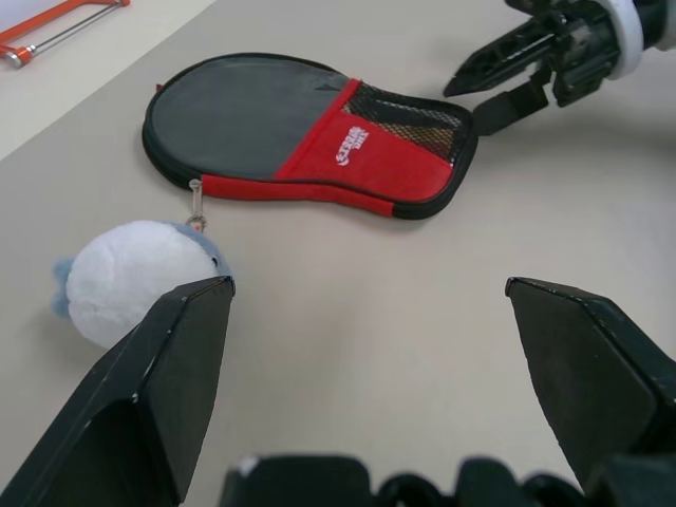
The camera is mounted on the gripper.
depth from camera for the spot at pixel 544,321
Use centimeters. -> Estimated at 8.7 centimeters.
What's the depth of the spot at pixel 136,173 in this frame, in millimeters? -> Its depth is about 311 millimeters.
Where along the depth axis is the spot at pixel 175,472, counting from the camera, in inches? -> The camera is 2.6 inches from the spot at pixel 175,472.
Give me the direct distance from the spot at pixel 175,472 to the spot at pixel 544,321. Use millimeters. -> Just about 76 millimeters.
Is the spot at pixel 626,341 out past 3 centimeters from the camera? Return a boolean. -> True
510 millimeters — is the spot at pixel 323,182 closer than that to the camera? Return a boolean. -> True
